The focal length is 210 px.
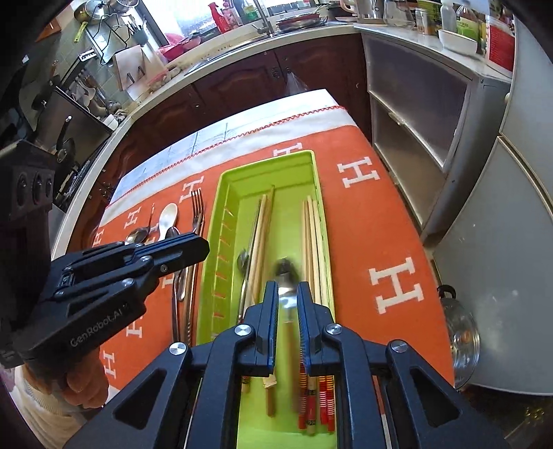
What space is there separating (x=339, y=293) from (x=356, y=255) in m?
0.04

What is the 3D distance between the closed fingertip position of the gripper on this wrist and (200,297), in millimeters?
94

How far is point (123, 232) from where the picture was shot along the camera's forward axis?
0.36 m

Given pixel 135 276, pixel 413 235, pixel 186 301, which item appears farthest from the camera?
pixel 186 301

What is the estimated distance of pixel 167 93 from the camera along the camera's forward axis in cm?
66.7

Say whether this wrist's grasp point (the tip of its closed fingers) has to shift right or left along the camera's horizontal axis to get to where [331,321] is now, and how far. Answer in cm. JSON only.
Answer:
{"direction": "right", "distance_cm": 1.9}

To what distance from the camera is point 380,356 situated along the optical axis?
65mm

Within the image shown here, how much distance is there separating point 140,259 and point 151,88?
1.35 metres

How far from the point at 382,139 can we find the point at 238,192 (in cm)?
90.4

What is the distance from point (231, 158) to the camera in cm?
34.5

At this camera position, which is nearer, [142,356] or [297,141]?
[142,356]

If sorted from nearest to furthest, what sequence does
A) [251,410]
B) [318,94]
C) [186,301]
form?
[251,410], [186,301], [318,94]

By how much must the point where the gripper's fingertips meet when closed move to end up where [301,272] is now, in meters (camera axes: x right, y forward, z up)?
(0.015, 0.082, 0.001)

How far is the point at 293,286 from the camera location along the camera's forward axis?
0.20m

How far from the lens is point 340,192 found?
247mm

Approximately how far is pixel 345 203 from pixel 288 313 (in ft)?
0.45

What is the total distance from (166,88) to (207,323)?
1.01 metres

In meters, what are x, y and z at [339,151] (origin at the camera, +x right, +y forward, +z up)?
(0.078, 0.281, 0.123)

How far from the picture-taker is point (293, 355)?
17.2 centimetres

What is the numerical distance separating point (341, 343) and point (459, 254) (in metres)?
0.70

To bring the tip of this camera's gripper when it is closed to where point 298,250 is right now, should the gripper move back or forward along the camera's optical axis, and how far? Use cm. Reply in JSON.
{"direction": "forward", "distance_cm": 9.4}

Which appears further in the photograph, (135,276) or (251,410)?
(251,410)

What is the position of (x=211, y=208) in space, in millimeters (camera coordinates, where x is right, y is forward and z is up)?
(-110, 297, 41)

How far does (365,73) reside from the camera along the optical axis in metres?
0.71

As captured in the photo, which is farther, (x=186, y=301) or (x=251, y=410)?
(x=186, y=301)

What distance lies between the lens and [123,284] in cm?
7.9

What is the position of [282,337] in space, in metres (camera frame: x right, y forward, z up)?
(-0.003, 0.183, -0.094)
